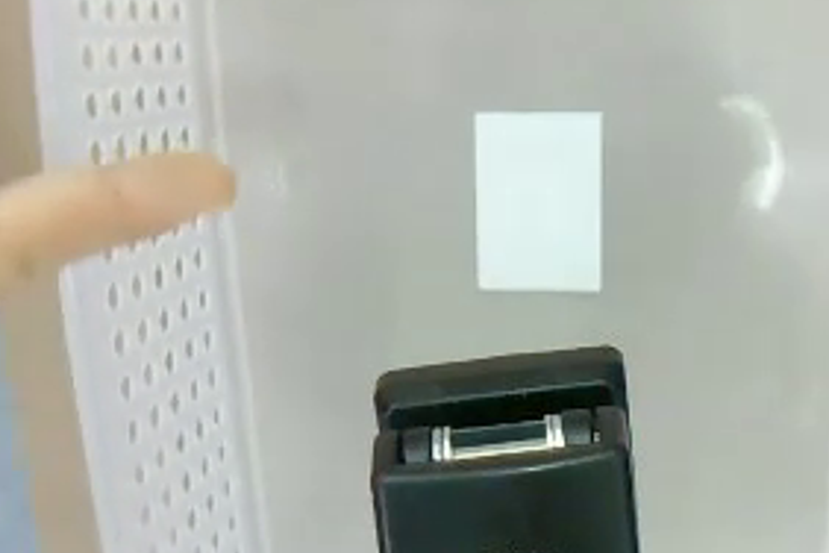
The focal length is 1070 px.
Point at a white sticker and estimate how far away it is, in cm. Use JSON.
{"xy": [539, 204], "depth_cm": 29.7}
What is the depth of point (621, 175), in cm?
29.1
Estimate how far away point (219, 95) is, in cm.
30.0
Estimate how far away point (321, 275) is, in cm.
31.3
